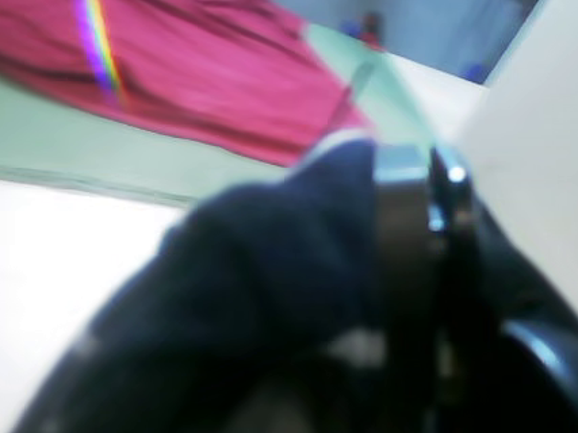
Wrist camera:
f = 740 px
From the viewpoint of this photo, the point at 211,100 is 0.988 meters away.
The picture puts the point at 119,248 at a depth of 0.708 meters.
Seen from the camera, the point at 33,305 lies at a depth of 0.618 meters.
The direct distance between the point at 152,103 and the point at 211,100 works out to 0.090 meters.
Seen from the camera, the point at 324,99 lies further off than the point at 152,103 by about 0.190 meters.
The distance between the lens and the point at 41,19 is 0.958 meters.
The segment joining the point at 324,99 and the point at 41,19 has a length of 0.396 meters.
